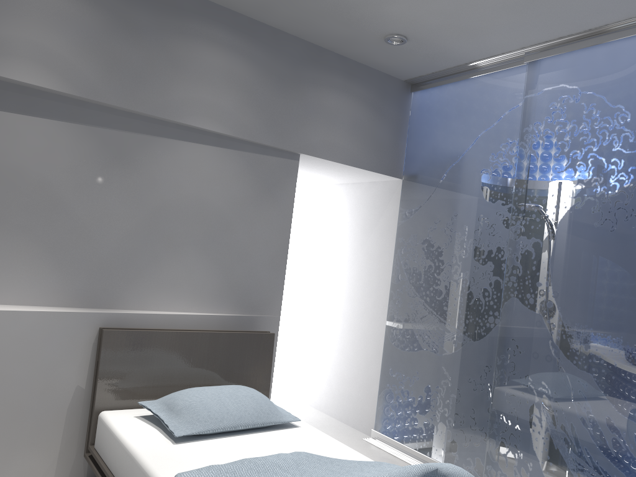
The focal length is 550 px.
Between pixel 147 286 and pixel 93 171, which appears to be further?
pixel 147 286

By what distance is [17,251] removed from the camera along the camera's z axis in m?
2.78

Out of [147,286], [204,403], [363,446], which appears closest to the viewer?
[204,403]

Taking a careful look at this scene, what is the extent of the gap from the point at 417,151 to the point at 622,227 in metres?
1.66

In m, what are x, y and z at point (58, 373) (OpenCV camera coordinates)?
(-1.30, 0.68, 2.76)

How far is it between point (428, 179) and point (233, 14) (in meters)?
1.75

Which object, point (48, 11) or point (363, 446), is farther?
point (363, 446)

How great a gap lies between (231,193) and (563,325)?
6.82ft

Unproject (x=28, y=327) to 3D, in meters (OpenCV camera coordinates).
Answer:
(-1.40, 0.43, 2.66)

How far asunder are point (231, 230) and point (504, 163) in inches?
69.9

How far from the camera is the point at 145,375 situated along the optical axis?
2.94 meters

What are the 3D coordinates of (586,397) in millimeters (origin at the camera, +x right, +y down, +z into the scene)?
(1405, 830, 2882)

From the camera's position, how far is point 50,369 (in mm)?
2736

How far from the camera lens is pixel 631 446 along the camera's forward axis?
8.78 feet

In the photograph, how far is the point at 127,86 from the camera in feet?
9.80

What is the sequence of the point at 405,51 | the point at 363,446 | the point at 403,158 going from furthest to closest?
the point at 403,158, the point at 363,446, the point at 405,51

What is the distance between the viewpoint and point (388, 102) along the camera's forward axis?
415 centimetres

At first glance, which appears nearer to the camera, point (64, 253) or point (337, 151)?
point (64, 253)

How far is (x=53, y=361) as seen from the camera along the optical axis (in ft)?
9.00

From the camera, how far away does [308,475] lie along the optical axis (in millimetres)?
2183

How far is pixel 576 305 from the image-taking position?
2.99m

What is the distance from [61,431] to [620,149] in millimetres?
3228

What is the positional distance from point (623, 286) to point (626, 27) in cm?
138
